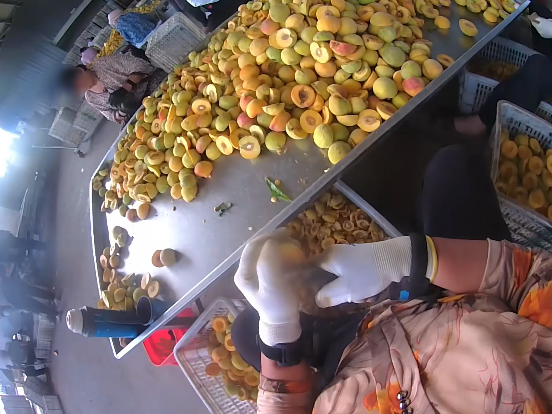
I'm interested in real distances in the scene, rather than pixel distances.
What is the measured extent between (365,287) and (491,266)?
16.5cm

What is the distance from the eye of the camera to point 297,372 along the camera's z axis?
0.297 meters

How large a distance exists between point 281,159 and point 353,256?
432 millimetres

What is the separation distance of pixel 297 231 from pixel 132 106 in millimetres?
1283

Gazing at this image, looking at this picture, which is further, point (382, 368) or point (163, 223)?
point (163, 223)

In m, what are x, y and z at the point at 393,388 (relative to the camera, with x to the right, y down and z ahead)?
(0.125, 0.185, 0.192)

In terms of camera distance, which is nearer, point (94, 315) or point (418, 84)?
point (418, 84)

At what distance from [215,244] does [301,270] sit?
43.6 cm

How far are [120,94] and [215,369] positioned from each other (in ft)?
4.973

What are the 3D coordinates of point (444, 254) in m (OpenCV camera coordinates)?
(0.195, 0.050, 0.244)

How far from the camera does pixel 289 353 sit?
0.981ft

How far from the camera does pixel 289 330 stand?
12.01 inches

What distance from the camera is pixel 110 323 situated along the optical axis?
0.587 meters

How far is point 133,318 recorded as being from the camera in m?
0.663

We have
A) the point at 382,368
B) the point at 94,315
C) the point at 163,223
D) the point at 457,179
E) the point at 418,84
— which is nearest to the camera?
the point at 382,368

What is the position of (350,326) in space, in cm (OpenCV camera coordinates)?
(15.2, 23.9, 45.7)

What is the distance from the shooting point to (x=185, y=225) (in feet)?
2.531

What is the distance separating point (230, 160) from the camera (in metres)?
0.761

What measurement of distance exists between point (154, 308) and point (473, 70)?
5.102 ft

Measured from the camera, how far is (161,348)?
94.1 centimetres

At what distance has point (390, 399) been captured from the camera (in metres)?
0.180

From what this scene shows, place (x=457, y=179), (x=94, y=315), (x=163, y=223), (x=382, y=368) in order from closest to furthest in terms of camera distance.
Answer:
(x=382, y=368)
(x=457, y=179)
(x=94, y=315)
(x=163, y=223)
